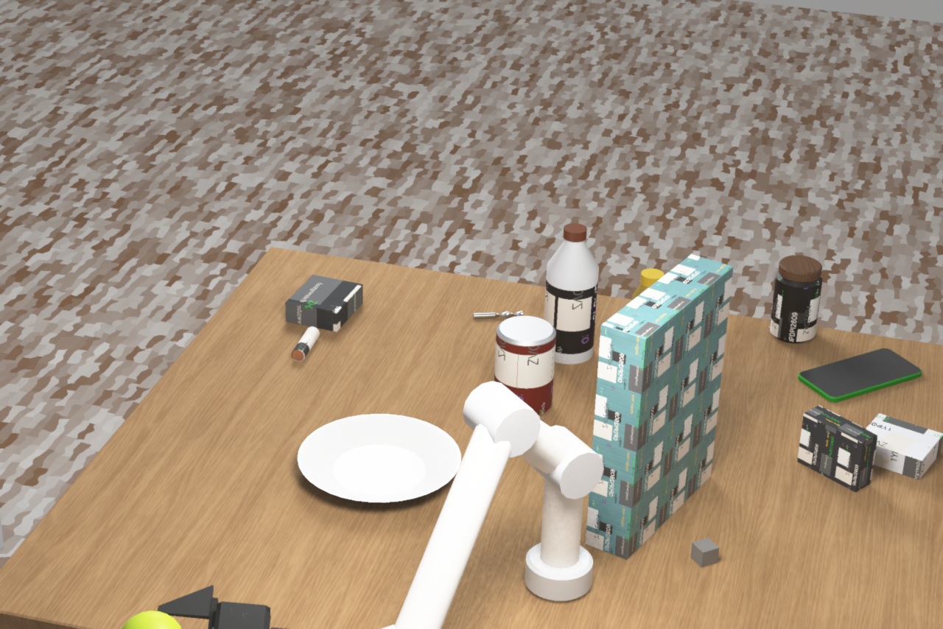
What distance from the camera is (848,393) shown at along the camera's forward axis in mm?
2340

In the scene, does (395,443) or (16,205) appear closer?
(395,443)

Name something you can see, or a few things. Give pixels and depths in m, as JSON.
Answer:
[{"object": "box", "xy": [905, 446], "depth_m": 2.191}]

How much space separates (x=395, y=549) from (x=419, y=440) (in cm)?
21.0

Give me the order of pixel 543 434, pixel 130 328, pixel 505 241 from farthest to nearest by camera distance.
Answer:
pixel 505 241 > pixel 130 328 > pixel 543 434

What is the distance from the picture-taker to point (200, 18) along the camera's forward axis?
639.3cm

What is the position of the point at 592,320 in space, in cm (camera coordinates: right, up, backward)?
(15.9, -0.7, -238.9)

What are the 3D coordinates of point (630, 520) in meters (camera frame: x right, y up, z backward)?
(0.173, -0.225, -1.992)

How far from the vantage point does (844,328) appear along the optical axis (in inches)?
177.32

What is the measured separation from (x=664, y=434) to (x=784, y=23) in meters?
4.76

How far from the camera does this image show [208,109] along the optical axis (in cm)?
564.9

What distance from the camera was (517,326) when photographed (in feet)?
7.41

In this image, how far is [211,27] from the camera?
6.32 m

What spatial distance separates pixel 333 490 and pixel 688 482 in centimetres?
41.0

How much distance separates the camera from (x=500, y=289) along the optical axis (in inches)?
101.85

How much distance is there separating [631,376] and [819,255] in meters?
3.05

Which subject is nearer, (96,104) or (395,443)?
(395,443)

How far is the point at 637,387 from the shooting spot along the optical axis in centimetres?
191.6
